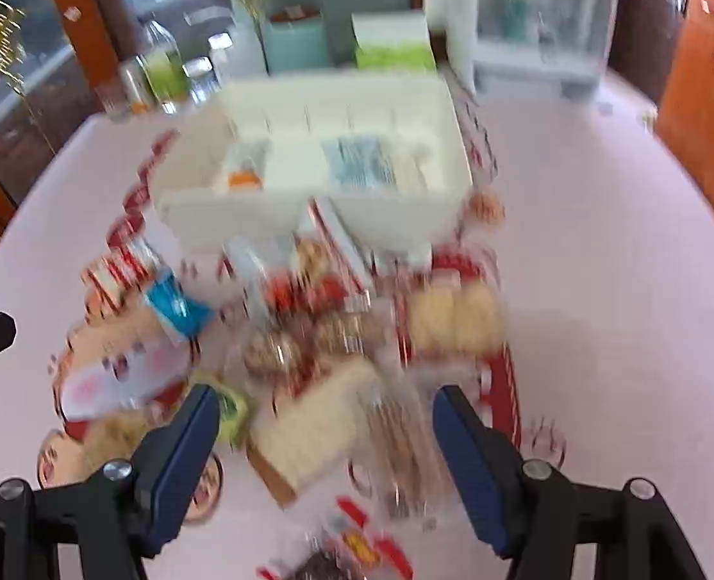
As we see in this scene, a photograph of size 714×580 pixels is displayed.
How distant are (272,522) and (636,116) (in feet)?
2.738

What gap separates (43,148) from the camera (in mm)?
1123

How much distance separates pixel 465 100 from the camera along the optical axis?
1.824 feet

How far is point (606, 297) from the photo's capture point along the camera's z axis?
33.8cm

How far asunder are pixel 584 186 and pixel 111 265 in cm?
58.0

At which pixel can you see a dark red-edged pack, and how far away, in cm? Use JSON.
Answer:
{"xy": [331, 571], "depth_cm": 20.4}

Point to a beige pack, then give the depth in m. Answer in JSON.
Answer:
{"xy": [317, 430], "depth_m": 0.271}

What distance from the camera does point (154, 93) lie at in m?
0.582

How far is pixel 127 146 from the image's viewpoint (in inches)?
21.84

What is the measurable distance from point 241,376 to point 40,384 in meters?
0.240

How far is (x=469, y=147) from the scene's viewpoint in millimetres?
480

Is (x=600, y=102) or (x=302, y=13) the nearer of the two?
(x=302, y=13)

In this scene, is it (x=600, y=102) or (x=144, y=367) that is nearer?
(x=144, y=367)

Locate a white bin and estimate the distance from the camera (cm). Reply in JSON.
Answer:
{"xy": [260, 212], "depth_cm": 33.9}

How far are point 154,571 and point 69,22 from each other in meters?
0.886

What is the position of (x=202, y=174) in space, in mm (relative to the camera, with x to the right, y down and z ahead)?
(-188, -143, 440)

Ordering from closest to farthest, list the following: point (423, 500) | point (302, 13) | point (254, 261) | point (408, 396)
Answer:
point (423, 500) < point (408, 396) < point (254, 261) < point (302, 13)

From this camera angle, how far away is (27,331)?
0.345 m

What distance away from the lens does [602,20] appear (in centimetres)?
40.0

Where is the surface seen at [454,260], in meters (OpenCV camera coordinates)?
(0.095, -0.028, 0.373)
